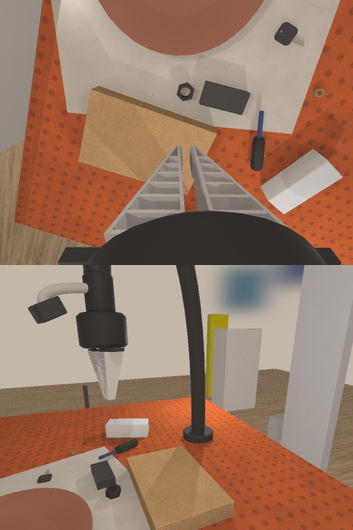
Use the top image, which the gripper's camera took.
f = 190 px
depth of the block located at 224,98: 30.4 centimeters
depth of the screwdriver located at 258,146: 33.4 centimeters
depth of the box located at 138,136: 32.2 centimeters
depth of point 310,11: 27.0 centimeters
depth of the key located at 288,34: 28.0 centimeters
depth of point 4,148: 63.1 centimeters
